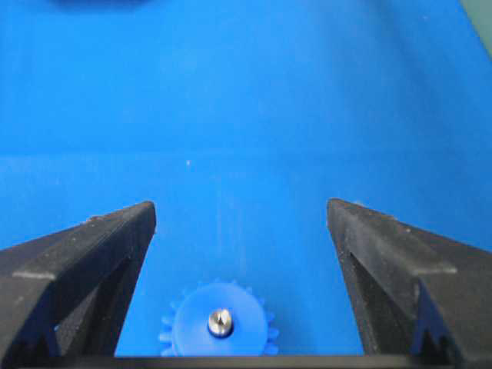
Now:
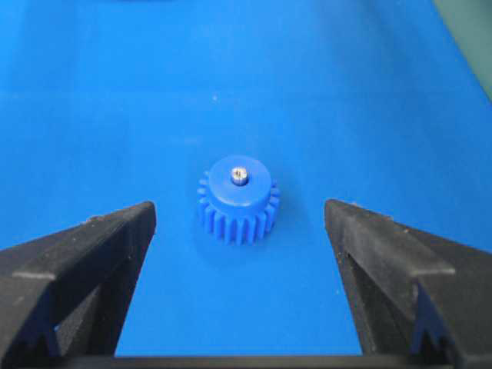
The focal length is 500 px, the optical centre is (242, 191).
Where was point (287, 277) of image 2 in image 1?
out of view
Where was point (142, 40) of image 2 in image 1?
[91, 73]
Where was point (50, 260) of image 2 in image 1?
on the gripper
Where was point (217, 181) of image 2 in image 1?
[188, 334]
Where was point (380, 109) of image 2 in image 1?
[409, 176]
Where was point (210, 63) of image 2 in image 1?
[182, 108]
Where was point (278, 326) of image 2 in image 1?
out of view
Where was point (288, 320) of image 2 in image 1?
out of view
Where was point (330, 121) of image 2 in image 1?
[344, 196]
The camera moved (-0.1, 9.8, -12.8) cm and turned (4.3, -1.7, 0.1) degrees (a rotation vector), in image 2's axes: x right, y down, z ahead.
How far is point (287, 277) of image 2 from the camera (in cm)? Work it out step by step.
In image 1: out of view, so can't triangulate
Depth ~ 37.6 cm
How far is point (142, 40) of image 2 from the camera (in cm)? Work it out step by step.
In image 1: (91, 73)
Lens distortion: small
Without the rotation = (91, 73) rotated by (-4.3, 1.7, -0.1) degrees = (109, 113)
Shift in y = 113 - 40 = 73 px
Pixels from centre = 113 - 191 = -78 px
Depth = (focal length * move down - pixels from centre * move ahead) / shift = (500 * 9.8 - (-78) * (-12.8)) / 73 = (4900 - 998.4) / 73 = 3901.6 / 73 = 53.4 cm
